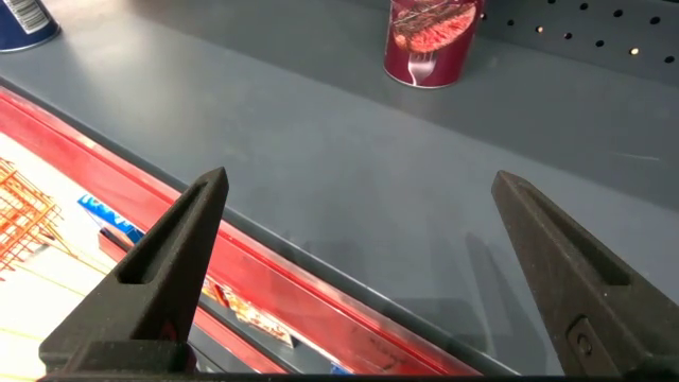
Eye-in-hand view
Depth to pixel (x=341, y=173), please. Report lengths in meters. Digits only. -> 0.228
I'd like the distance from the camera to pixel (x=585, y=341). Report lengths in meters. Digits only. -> 0.079
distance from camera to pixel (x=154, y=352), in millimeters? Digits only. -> 60
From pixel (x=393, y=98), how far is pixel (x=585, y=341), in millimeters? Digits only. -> 235
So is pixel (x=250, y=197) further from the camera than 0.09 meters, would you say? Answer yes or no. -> Yes
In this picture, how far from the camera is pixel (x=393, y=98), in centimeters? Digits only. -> 28.6
